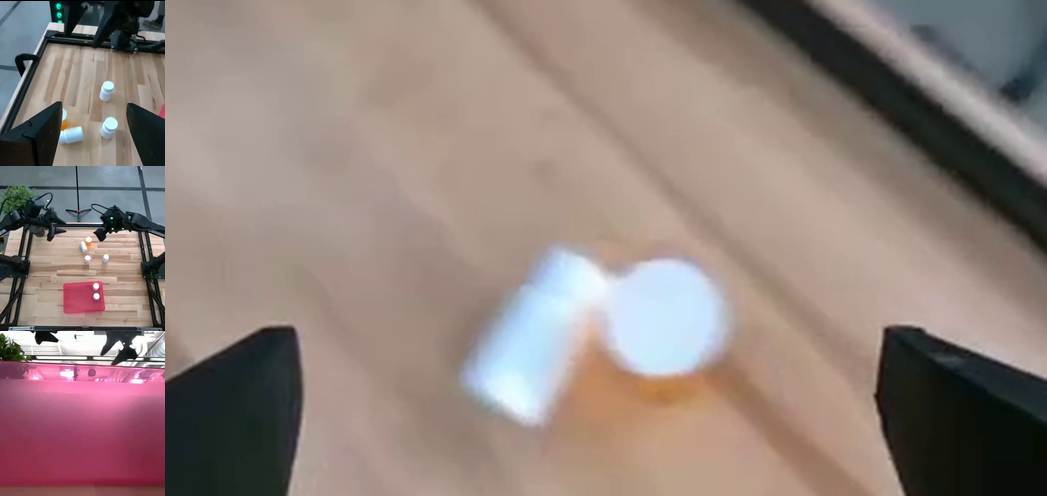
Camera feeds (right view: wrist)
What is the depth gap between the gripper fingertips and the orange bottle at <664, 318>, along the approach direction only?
19.9 centimetres
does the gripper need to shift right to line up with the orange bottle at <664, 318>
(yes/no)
Yes
